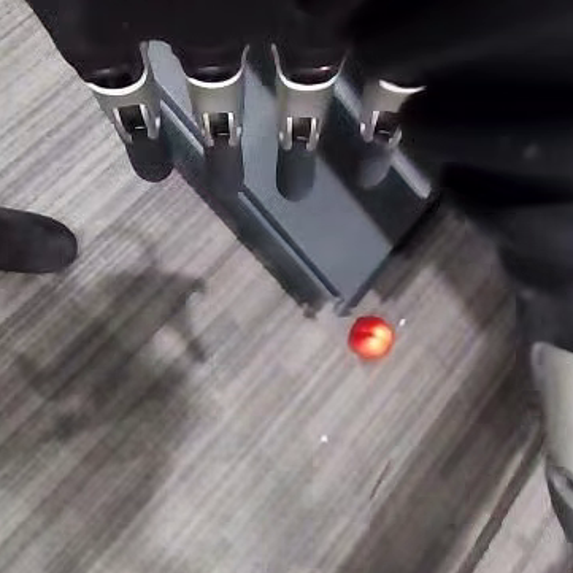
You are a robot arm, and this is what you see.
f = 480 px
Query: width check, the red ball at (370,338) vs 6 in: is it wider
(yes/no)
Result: no
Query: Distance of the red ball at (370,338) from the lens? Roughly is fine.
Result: Somewhere near 24 in.
